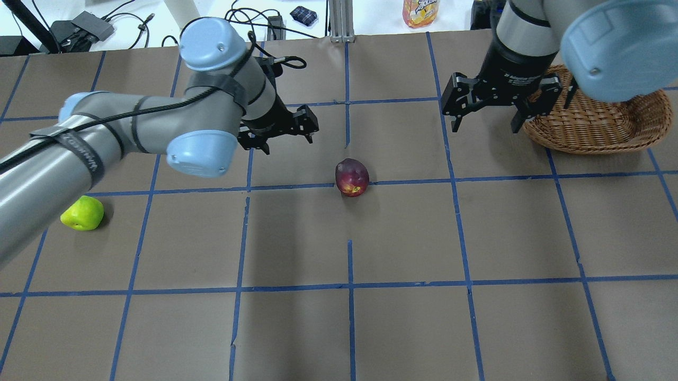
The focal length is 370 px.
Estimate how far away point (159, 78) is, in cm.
105.0
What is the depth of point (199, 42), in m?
0.449
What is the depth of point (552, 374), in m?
0.698
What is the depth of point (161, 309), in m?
0.787
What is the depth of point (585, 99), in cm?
92.5
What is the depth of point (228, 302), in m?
0.784
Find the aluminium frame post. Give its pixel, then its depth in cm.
(341, 28), 102.5 cm
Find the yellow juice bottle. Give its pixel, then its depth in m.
(416, 14), 1.141 m
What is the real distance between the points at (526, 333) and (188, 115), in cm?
72.2
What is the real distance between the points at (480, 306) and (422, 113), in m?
0.483
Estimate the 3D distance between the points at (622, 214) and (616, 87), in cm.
69.3
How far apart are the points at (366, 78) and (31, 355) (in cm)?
99.5
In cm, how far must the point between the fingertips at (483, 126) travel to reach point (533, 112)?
7.2
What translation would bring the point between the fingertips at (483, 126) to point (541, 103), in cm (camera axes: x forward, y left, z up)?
-5.2, -6.3, 2.4
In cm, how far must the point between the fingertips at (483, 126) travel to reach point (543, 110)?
8.6
